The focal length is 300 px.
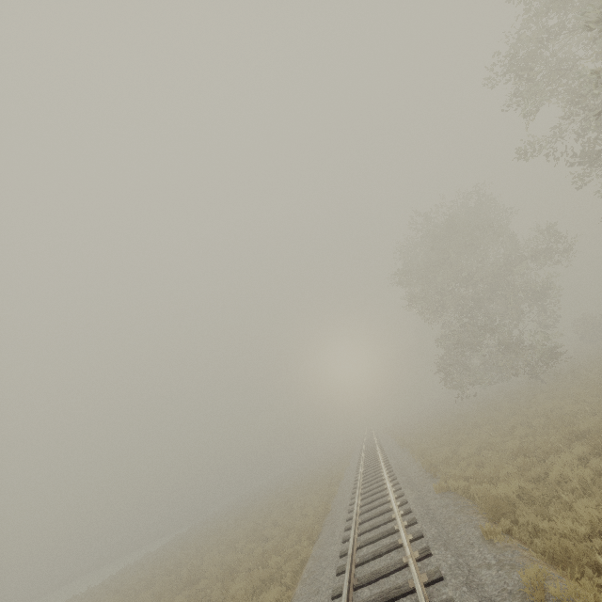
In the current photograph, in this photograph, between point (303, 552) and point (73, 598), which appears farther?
point (73, 598)

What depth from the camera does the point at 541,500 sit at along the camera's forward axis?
7.66 m

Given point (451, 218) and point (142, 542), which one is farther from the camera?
point (142, 542)

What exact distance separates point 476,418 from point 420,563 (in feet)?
61.0

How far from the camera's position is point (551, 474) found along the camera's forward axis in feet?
26.7

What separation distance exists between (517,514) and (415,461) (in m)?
11.1

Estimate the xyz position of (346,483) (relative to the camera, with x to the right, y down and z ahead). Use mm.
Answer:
(3053, 12242, 20141)

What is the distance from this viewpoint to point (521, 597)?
15.5 feet

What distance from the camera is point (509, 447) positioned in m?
12.3

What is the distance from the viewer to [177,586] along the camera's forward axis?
15609mm

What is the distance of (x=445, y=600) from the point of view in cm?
509

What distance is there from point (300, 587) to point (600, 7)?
17.5 meters

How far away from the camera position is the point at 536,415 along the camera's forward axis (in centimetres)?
1588

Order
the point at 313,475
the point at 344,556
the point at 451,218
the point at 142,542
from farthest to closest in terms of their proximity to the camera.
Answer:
the point at 142,542 > the point at 313,475 > the point at 451,218 > the point at 344,556

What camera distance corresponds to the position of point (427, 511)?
31.0 ft

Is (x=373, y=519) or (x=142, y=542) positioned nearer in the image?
(x=373, y=519)

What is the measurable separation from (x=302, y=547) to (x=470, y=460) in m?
7.80

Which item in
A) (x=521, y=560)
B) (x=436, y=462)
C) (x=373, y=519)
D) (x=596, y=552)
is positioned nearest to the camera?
(x=596, y=552)

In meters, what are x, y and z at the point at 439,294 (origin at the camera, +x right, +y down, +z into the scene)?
(11.86, -0.52, 25.73)

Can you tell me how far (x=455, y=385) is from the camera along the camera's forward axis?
25.8m

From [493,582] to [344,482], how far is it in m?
17.6
